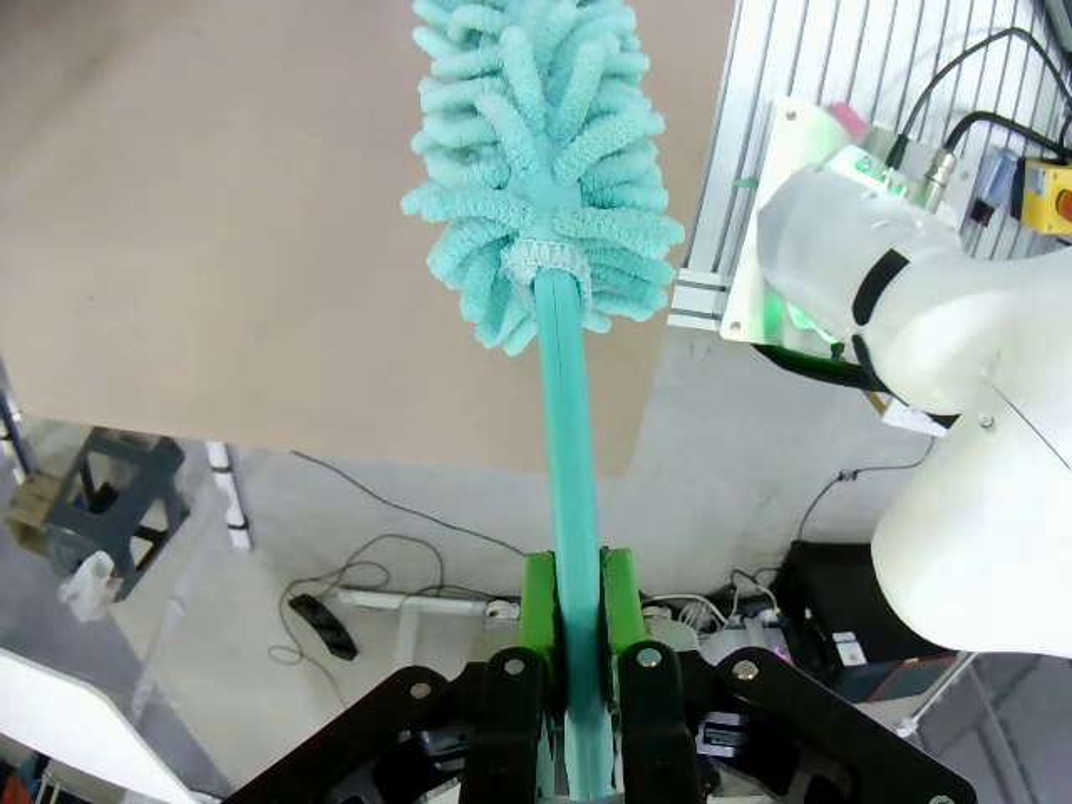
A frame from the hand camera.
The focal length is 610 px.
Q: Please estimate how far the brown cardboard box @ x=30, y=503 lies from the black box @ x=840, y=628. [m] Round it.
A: 2.58 meters
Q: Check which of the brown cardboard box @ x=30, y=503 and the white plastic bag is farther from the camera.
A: The brown cardboard box
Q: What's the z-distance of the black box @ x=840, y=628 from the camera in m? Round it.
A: 1.54 meters
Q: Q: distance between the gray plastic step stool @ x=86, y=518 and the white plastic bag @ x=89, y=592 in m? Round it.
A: 0.20 meters
